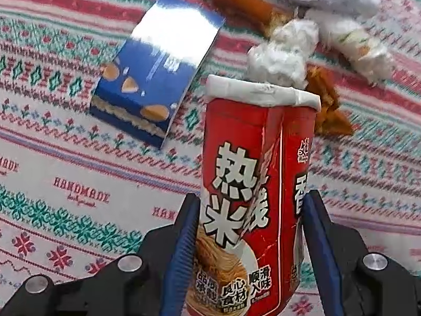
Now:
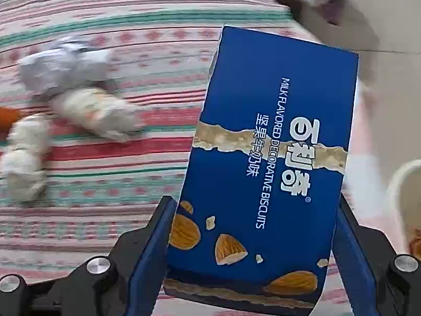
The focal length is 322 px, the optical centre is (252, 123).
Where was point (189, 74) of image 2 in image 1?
[414, 46]
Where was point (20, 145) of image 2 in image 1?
[297, 48]
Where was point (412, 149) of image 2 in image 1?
out of view
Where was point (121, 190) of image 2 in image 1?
[365, 127]
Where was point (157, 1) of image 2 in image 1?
out of view
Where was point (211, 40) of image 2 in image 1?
out of view
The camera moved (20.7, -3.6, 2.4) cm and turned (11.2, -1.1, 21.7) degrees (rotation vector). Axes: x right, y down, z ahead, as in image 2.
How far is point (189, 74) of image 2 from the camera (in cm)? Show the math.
Match in image 1: (414, 46)
Lens distortion: too large to triangulate
Estimated depth: about 29.7 cm
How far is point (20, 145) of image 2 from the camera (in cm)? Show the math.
Match in image 1: (297, 48)
Lens distortion: too large to triangulate
Estimated depth: about 20.9 cm
